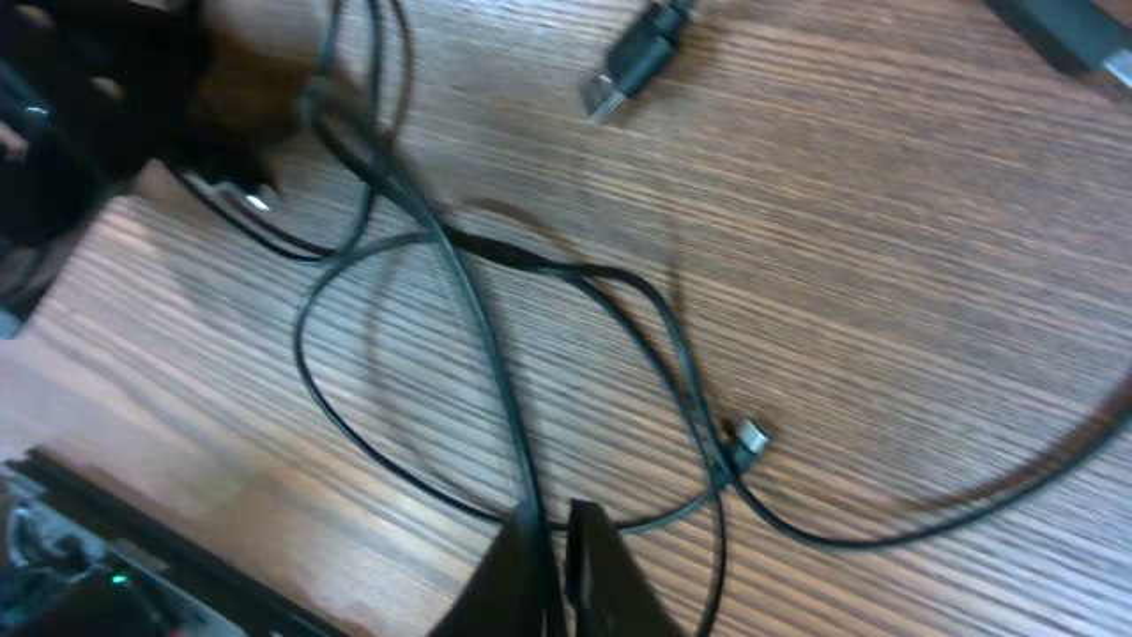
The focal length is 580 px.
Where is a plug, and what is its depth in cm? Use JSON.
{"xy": [642, 52], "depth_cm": 14.2}
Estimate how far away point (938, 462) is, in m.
0.157
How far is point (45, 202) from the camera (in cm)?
14.8
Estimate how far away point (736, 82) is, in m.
0.142
